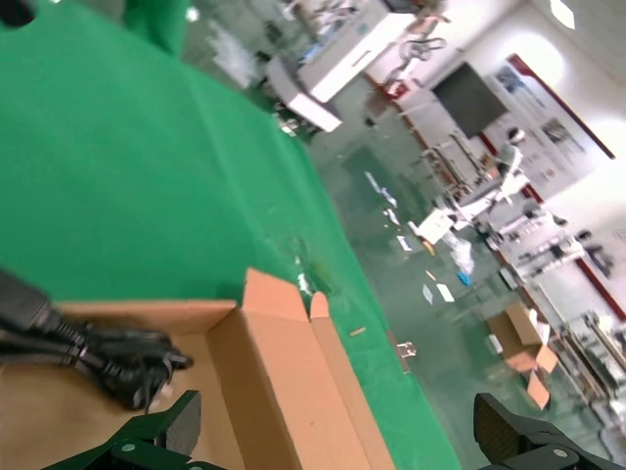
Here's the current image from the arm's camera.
(1) Would the spot at (259, 279) be farther from the viewpoint than the spot at (517, 39)? Yes or no?
Solution: No
(2) How far away does the spot at (197, 331) sit from the point where this was shot? In cm, please.
Solution: 36 centimetres
(3) I want to know how far the spot at (568, 191) is from the camera. In cm, please.
Solution: 561 centimetres
(4) Please report the distance between the lens and the spot at (583, 259). In cm, please.
Solution: 540 centimetres
(5) Please give distance of the spot at (355, 237) from the spot at (517, 39). In cm, please.
Solution: 518 centimetres
